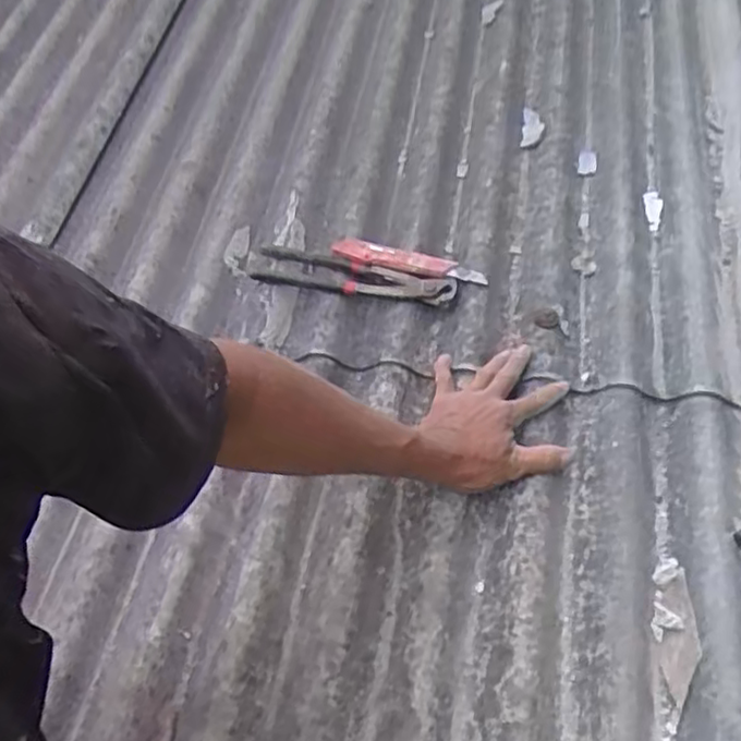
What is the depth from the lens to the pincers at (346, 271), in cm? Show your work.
Edge pixels: (249, 270), (451, 302)
Actual size across the line of sight ≈ 22.2 cm
Size in pixels = sqrt((451 - 249)^2 + (302 - 270)^2) = 205 px
Focal length ≈ 750 px
Depth = focal length * actual size / size in pixels = 750 * 22.2 / 205 = 81.2 cm
